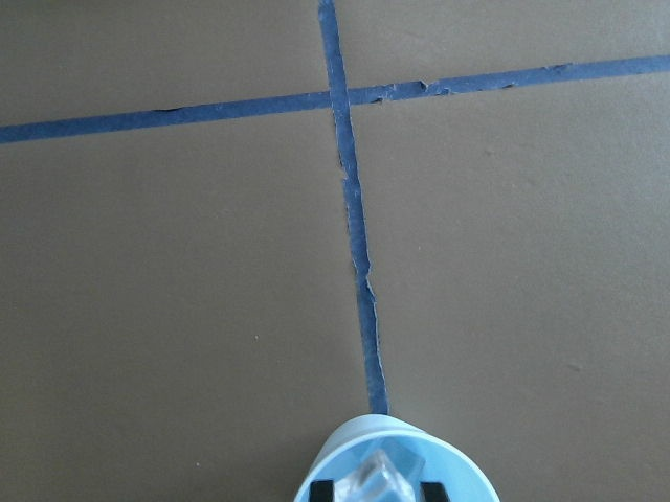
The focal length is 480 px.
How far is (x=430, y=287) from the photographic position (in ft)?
0.859

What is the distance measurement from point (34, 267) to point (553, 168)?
28.9cm

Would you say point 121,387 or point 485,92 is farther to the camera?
point 485,92

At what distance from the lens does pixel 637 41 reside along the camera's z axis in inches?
11.19

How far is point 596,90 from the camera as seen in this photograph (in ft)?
0.916

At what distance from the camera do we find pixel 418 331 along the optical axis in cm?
25.9

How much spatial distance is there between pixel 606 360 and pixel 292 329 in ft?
0.555

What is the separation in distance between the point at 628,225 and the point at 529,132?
76 millimetres

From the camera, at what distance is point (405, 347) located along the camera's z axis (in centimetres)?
25.7

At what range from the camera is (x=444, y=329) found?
0.259 metres

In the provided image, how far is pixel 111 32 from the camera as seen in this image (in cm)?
27.6

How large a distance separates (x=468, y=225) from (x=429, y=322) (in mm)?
58

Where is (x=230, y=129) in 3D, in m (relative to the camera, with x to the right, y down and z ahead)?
(-0.059, -0.067, 0.270)

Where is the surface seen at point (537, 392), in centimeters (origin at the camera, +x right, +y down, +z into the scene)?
(10.6, 7.6, 25.6)

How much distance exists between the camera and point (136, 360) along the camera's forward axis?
0.253m

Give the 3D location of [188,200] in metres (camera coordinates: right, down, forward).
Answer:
(-0.080, -0.027, 0.264)

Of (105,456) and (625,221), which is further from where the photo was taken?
(625,221)

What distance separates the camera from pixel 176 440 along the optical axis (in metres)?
0.248

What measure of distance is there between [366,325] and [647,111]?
8.03 inches

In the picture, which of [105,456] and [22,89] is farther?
[22,89]

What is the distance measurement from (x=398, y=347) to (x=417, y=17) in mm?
190
